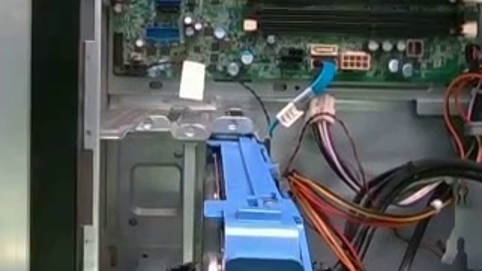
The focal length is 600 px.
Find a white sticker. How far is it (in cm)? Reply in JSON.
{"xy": [194, 71], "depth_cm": 35.1}
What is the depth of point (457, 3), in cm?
39.1
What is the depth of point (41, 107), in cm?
24.2
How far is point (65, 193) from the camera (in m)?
0.24
